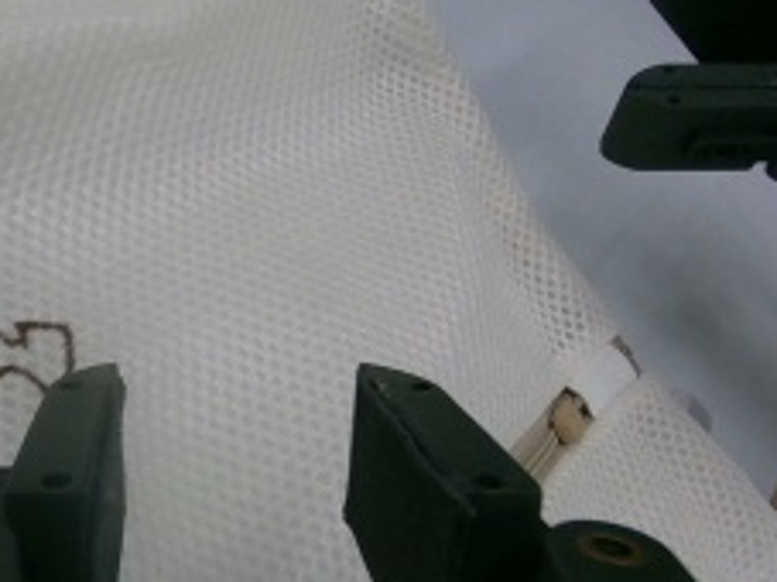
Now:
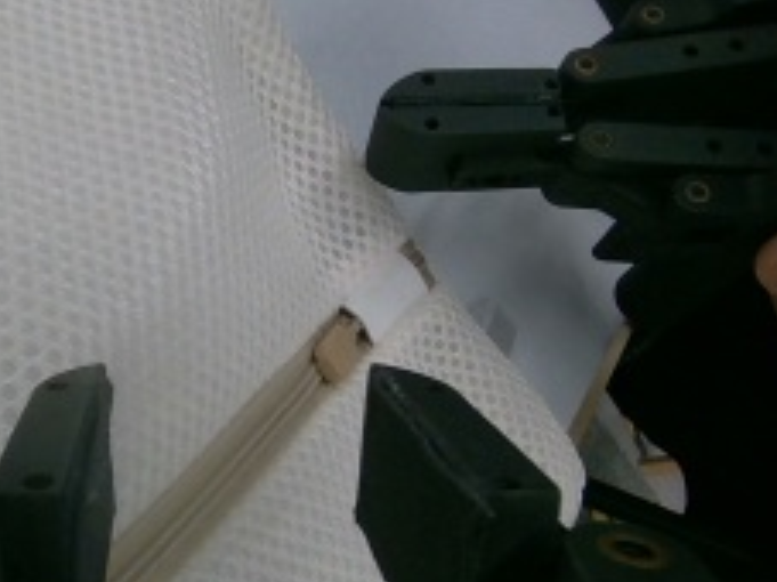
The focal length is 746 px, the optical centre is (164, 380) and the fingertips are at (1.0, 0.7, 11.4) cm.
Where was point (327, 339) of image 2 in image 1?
[560, 410]
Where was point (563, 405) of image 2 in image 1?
[762, 482]
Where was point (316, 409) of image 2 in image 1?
[556, 464]
